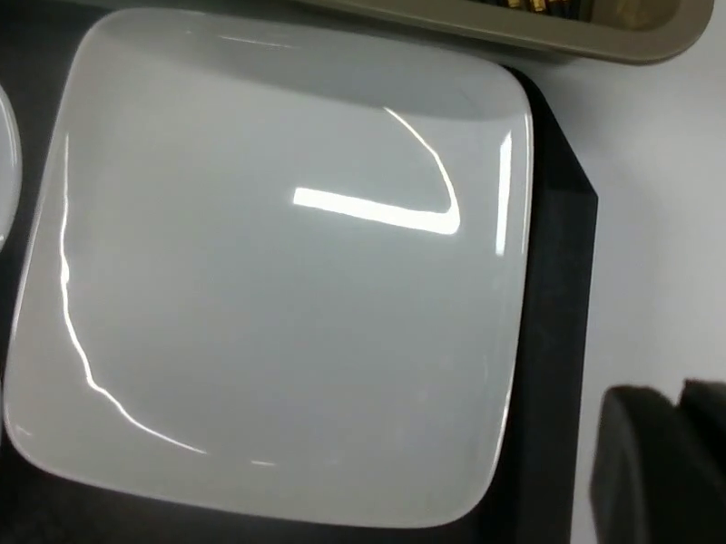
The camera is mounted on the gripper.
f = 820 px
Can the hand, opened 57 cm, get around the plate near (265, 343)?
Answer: yes
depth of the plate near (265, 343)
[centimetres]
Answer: 39.4 cm
